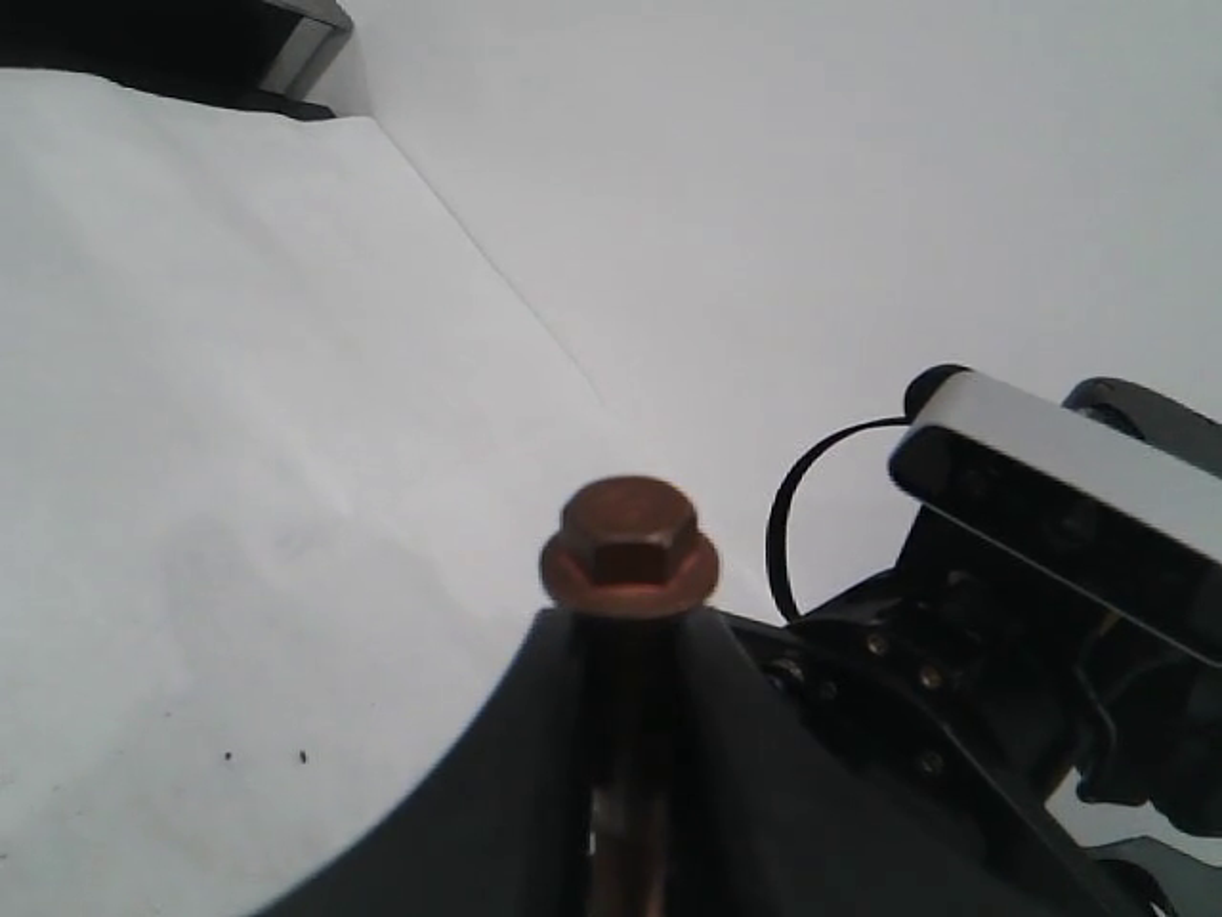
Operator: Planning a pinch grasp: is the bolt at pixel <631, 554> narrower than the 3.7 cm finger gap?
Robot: Yes
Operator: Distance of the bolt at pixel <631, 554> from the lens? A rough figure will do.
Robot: Somewhere near 10 cm.
